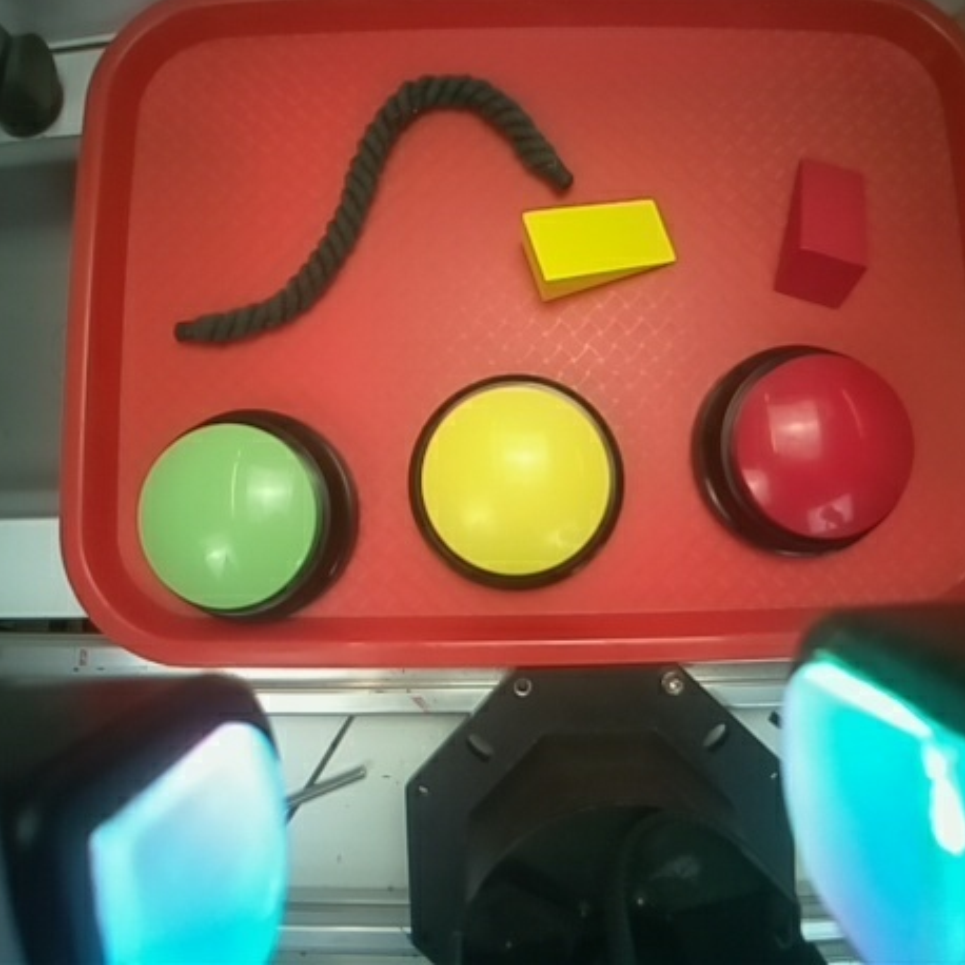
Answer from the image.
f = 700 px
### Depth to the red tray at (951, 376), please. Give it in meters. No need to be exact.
0.30 meters

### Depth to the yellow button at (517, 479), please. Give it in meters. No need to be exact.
0.26 meters

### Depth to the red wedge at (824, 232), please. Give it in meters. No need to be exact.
0.28 meters

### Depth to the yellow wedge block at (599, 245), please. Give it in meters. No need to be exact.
0.29 meters

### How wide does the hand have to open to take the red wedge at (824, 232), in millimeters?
33 millimeters

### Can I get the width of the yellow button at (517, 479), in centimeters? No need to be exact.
8 centimeters

